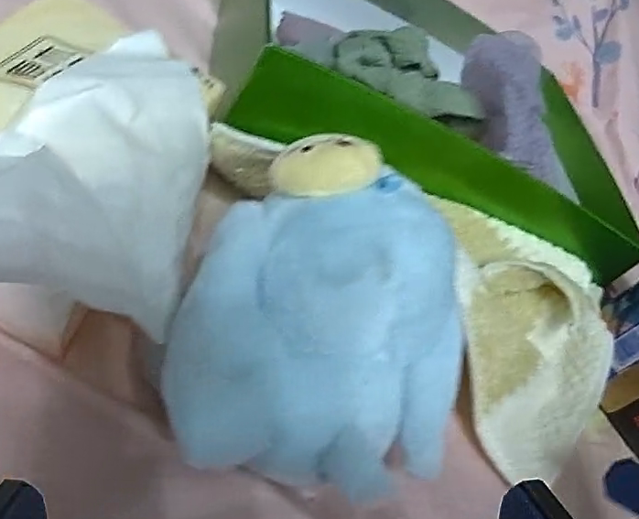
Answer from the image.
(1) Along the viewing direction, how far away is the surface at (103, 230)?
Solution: 134 millimetres
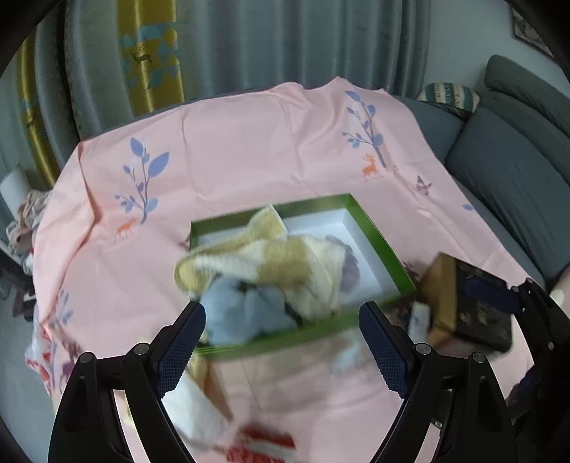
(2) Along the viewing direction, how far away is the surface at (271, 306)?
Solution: 233 millimetres
